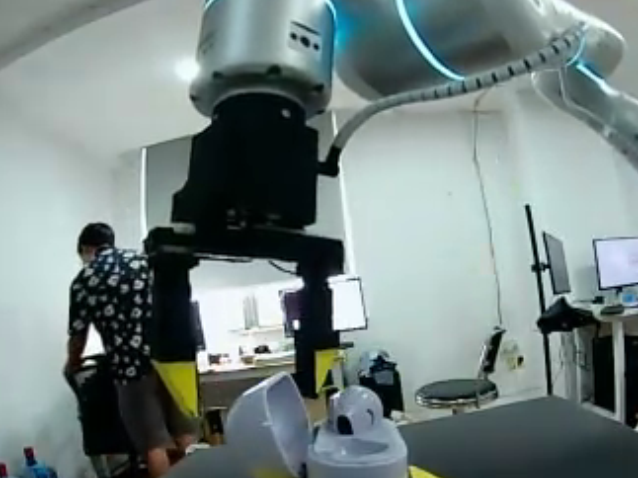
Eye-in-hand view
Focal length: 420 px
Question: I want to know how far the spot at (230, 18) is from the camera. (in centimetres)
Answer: 23.7 centimetres

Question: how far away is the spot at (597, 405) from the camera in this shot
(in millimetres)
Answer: 2141 millimetres

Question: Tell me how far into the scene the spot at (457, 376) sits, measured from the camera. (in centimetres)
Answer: 272.7 centimetres

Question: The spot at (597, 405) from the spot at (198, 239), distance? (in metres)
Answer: 2.899 metres

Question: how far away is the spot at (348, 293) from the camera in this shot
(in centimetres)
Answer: 270.2 centimetres

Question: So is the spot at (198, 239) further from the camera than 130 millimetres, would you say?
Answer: yep

